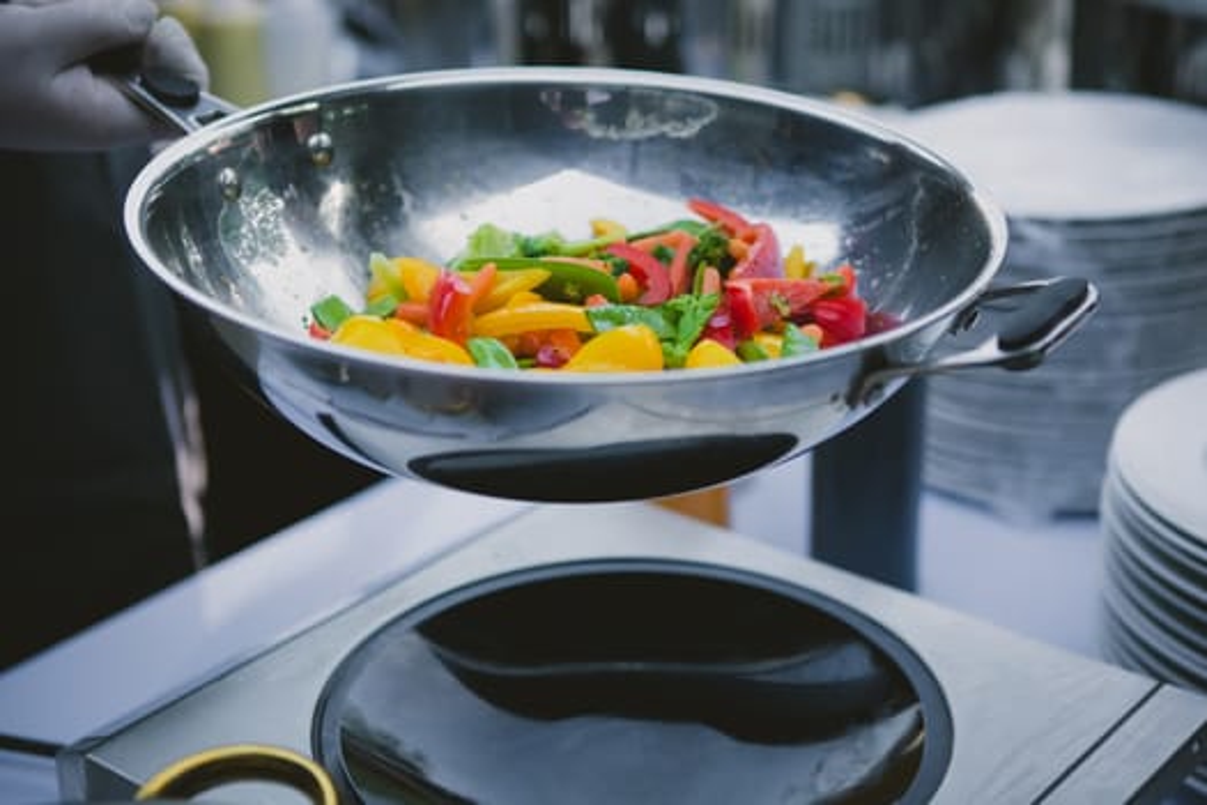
How wide does the red bell pepper slice at (771, 300) measure? Tell me briefly.
Answer:
Maybe 20 mm.
Does the yellow bell pepper slice at (532, 318) or the wok at (539, 178) sit farther from the camera? Tell me briefly.
Answer:
Looks like the wok.
Measure how far the wok at (539, 178) and the yellow bell pepper slice at (532, 318) are from each other. Tell me briefly.
Answer:
roughly 165 mm
